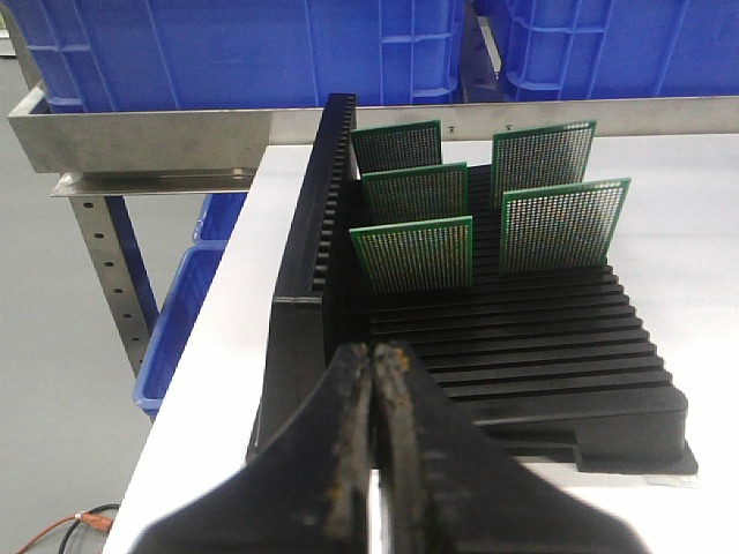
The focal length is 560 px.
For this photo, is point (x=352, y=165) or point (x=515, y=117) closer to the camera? point (x=352, y=165)
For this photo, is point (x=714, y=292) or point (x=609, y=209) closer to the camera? point (x=609, y=209)
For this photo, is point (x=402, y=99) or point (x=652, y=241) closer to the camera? point (x=652, y=241)
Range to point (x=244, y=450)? about 27.9cm
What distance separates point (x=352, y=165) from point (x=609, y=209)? about 15.8cm
